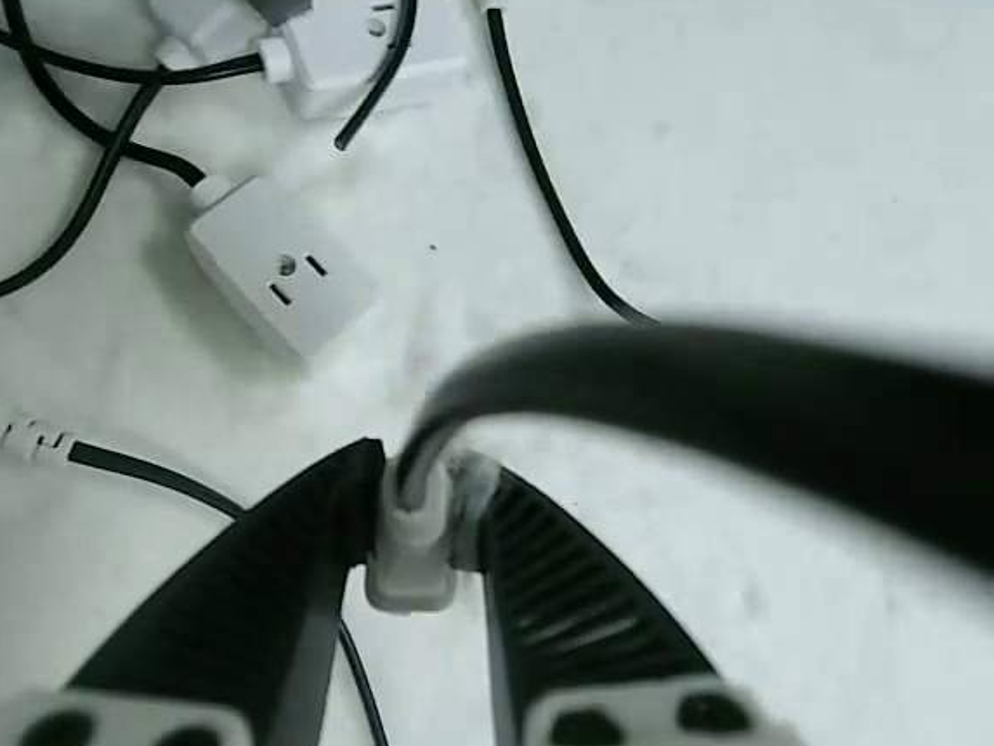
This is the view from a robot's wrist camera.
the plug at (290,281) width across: 2.9 centimeters
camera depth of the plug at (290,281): 19.6 centimeters
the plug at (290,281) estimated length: 5.3 centimeters
